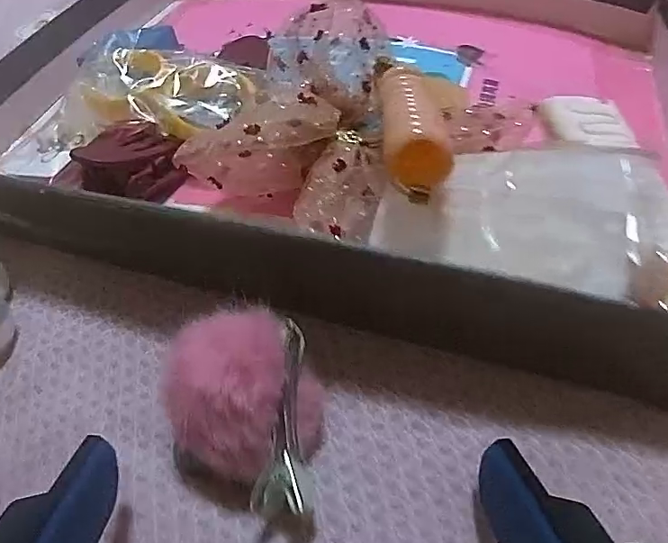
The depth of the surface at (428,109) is 14 centimeters.
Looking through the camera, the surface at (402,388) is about 14 centimeters away.
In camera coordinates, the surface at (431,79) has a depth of 17 centimeters.
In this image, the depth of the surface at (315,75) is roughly 18 centimeters.
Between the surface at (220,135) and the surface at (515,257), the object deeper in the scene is the surface at (220,135).
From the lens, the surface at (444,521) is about 12 centimeters away.
